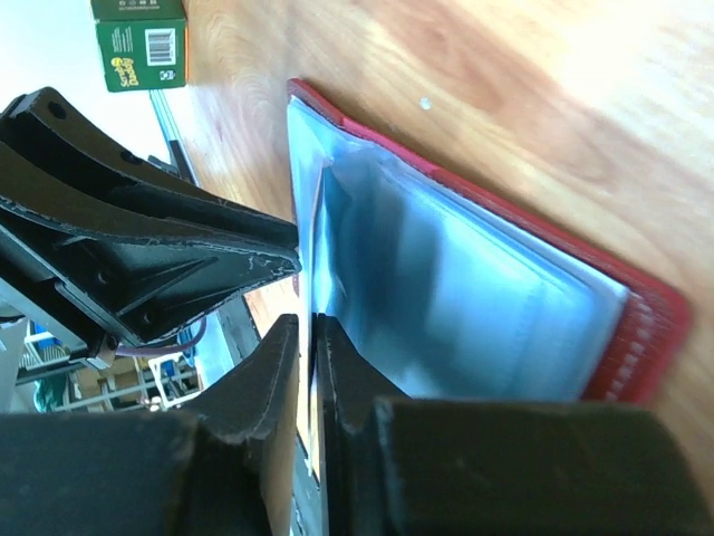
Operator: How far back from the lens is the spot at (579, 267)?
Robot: 0.088 m
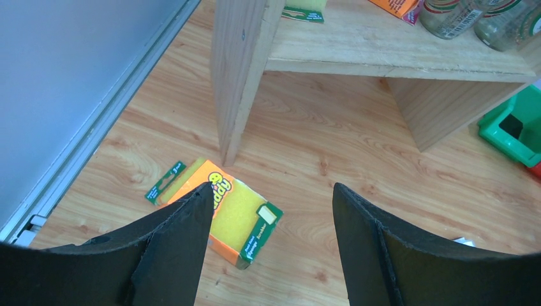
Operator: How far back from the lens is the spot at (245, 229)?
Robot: 0.309 m
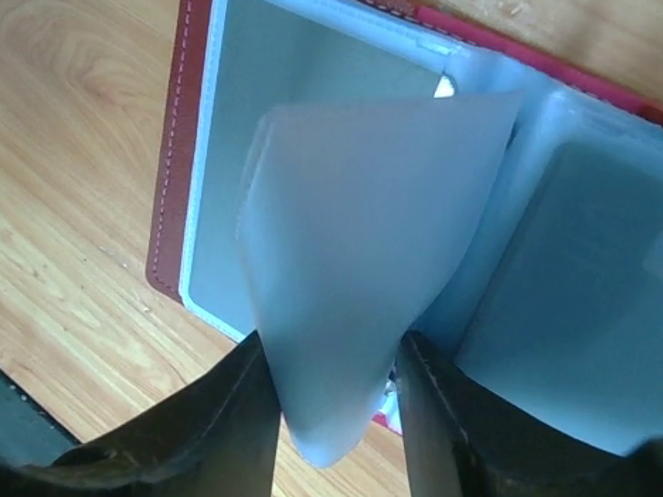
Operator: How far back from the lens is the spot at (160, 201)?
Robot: 0.180 m
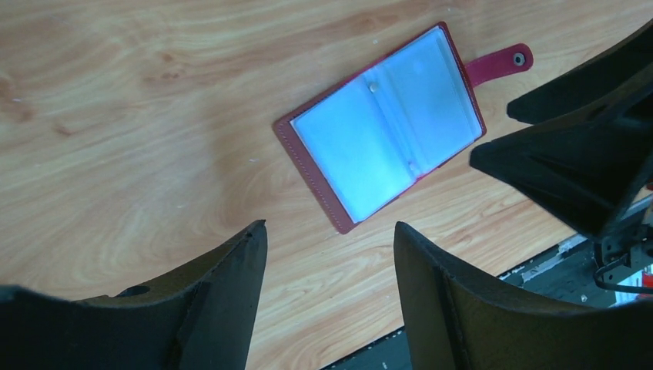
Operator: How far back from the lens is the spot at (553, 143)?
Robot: 0.161 m
